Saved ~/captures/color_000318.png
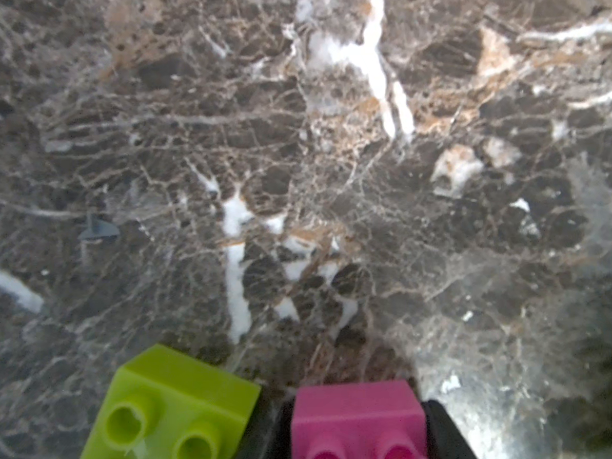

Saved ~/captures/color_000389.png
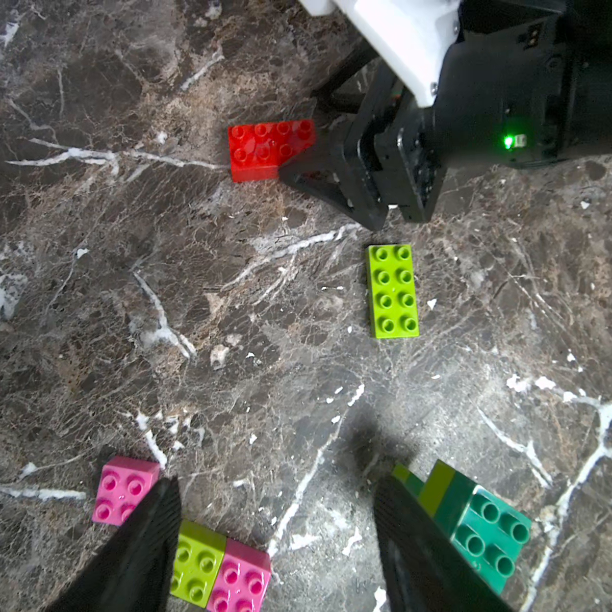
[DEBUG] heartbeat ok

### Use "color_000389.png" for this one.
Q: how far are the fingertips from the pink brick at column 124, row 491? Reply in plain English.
I'd put it at 163 mm.

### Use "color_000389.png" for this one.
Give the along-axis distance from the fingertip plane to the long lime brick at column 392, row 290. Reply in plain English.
Approximately 162 mm.

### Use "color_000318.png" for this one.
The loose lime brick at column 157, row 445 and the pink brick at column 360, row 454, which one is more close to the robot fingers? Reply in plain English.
Closer one's the pink brick.

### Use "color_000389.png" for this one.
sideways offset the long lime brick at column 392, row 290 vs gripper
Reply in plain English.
88 mm to the right to line up with the long lime brick at column 392, row 290.

